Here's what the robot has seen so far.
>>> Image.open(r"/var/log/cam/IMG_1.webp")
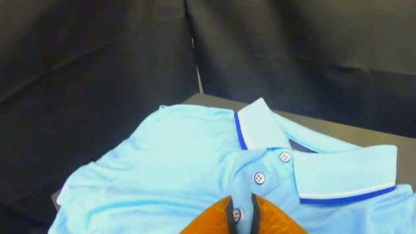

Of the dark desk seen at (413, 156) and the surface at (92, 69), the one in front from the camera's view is the dark desk seen at (413, 156).
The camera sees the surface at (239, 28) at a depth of 64.5cm.
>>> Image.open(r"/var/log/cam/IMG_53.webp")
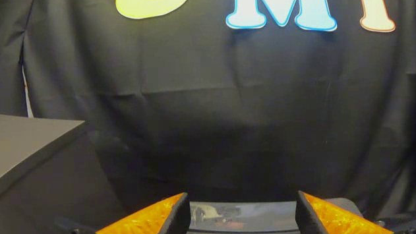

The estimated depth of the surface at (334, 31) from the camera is 53.6cm.
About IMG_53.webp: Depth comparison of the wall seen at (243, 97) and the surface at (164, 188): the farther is the surface at (164, 188).
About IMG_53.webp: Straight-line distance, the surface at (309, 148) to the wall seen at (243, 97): 29.9cm.
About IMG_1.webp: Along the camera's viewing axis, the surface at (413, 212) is 9.3cm out.
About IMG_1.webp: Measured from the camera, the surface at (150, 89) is 67.2cm away.
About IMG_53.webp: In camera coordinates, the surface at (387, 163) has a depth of 63.6cm.
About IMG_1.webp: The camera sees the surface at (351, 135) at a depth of 20.6cm.
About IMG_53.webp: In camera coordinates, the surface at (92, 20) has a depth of 64.3cm.
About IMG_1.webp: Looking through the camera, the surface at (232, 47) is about 68.9cm away.
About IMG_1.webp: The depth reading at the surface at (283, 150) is 19.3cm.
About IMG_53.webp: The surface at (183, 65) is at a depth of 65.3cm.
